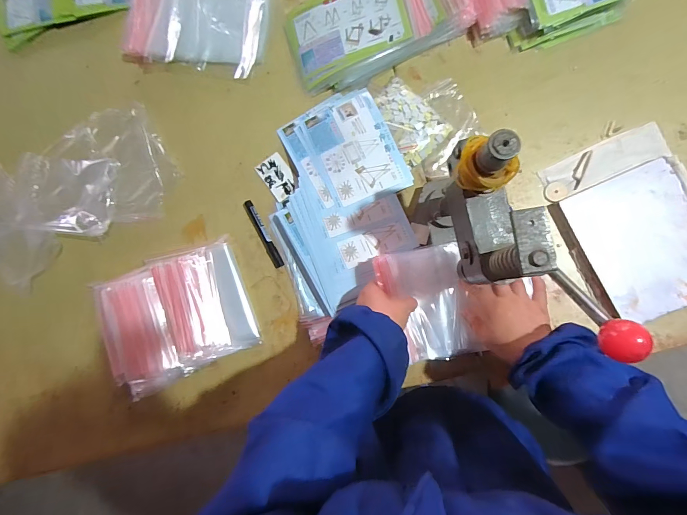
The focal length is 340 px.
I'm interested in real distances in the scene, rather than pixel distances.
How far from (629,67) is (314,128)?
0.55 m

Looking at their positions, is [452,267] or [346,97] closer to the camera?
[452,267]

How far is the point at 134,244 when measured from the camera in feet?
2.10

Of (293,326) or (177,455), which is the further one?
(177,455)

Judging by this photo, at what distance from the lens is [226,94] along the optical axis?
64.0cm

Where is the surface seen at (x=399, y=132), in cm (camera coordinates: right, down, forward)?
(9.7, -21.7, 59.2)

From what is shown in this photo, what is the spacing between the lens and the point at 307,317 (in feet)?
2.00

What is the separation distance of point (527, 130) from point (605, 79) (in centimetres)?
15.1

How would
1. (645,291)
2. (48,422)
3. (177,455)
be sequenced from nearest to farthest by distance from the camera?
(645,291)
(48,422)
(177,455)

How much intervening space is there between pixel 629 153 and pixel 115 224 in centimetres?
89.9

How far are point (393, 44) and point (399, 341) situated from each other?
50.8 cm

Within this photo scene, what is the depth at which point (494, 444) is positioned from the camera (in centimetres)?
56.1

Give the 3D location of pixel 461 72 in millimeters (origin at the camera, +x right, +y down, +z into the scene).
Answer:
(212, -332, 613)

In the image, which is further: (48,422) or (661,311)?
(48,422)

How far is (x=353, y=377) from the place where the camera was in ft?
1.25

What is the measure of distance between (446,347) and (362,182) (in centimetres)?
30.1

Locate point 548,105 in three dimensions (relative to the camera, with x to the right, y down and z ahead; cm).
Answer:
(35.5, -26.4, 59.2)

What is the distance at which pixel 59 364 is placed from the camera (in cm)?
63.8

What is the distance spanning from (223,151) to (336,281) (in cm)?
32.5

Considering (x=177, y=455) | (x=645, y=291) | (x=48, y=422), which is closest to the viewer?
(x=645, y=291)

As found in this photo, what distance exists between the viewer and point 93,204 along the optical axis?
629 mm

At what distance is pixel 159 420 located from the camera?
618 mm

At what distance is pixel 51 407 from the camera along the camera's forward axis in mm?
636
